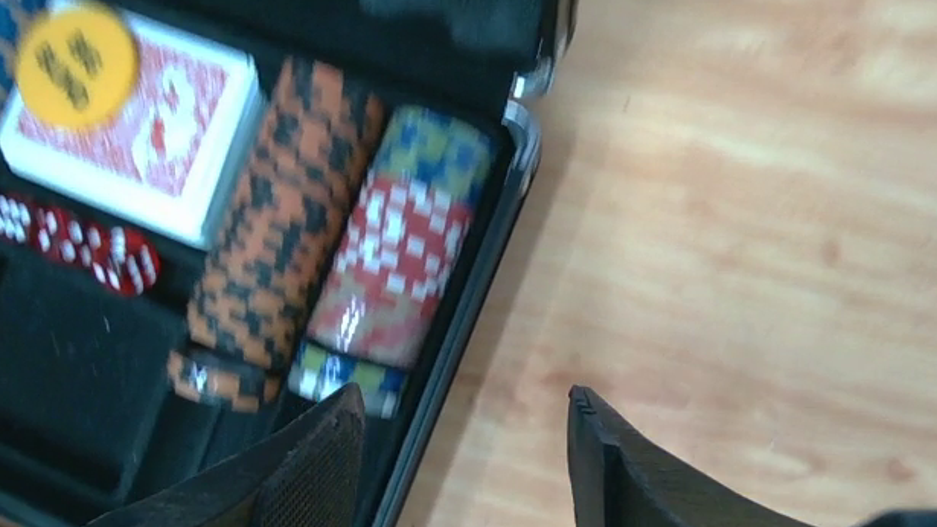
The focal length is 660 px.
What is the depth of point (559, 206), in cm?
25.6
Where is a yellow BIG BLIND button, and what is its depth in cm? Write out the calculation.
Location: (75, 61)
Opposite edges: (76, 6), (76, 128)
Span in pixels = 128 − 6 = 122 px
Actual span ≈ 4.6 cm
Depth = focal length × actual span / span in pixels = 660 × 4.6 / 122 = 24.9 cm
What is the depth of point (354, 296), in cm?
21.6
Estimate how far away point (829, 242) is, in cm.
24.4
